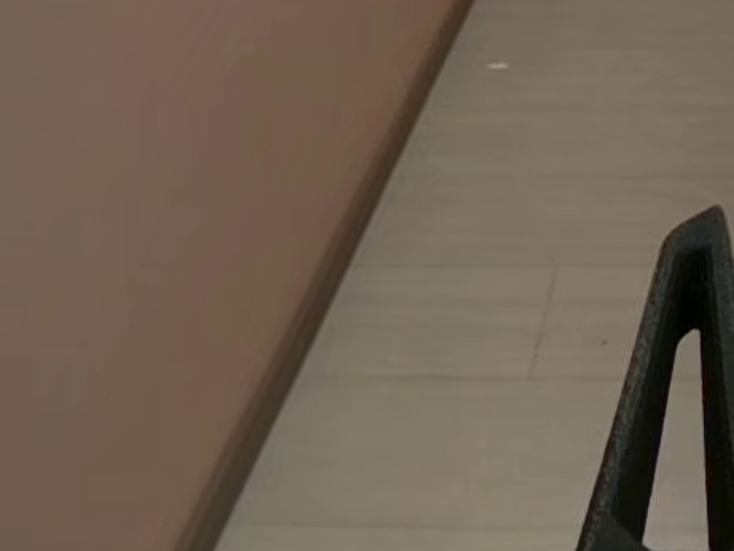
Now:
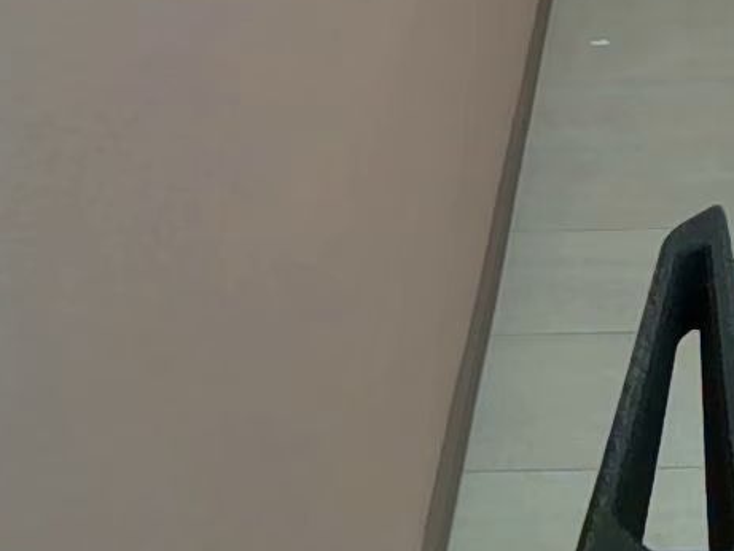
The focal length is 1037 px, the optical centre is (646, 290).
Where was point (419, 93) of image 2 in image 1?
[165, 141]
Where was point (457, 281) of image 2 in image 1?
[237, 327]
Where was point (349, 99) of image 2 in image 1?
[5, 161]
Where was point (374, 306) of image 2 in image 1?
[53, 370]
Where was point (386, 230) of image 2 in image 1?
[82, 289]
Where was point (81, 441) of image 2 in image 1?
out of view
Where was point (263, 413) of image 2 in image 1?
out of view
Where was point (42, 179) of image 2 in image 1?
out of view
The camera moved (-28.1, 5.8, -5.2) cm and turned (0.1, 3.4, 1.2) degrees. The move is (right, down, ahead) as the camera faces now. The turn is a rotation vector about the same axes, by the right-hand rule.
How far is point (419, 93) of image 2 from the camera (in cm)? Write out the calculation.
In image 1: (165, 141)
Lens distortion: small
With the camera's turn undone = (165, 141) rotated by (-0.1, -3.4, -1.2) degrees = (85, 149)
Parallax in x = 85 - 419 = -334 px
Pixels from centre = 85 - 646 = -561 px
Depth = (focal length * move right - pixels from centre * move ahead) / parallax = (1037 * (-28.1) - (-561) * (-5.2)) / (-334) = (-29139.7 - 2917.2) / (-334) = -32056.9 / (-334) = 96.0 cm
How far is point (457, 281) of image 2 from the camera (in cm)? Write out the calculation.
In image 1: (237, 327)
Lens distortion: small
With the camera's turn undone = (237, 327) rotated by (-0.1, -3.4, -1.2) degrees = (165, 339)
Parallax in x = 165 - 457 = -292 px
Pixels from centre = 165 - 646 = -481 px
Depth = (focal length * move right - pixels from centre * move ahead) / parallax = (1037 * (-28.1) - (-481) * (-5.2)) / (-292) = (-29139.7 - 2501.2) / (-292) = -31640.9 / (-292) = 108.4 cm
